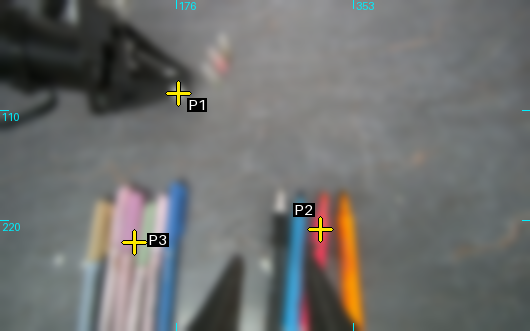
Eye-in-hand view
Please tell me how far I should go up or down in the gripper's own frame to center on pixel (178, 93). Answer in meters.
0.053 m up
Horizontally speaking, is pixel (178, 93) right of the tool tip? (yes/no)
No
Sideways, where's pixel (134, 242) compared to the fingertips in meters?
0.140 m to the left
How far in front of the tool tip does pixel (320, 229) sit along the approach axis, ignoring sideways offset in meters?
0.078 m
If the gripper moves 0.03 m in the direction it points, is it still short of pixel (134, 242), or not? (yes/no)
Yes
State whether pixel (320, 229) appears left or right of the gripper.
Right
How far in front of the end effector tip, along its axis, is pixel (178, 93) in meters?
0.191 m
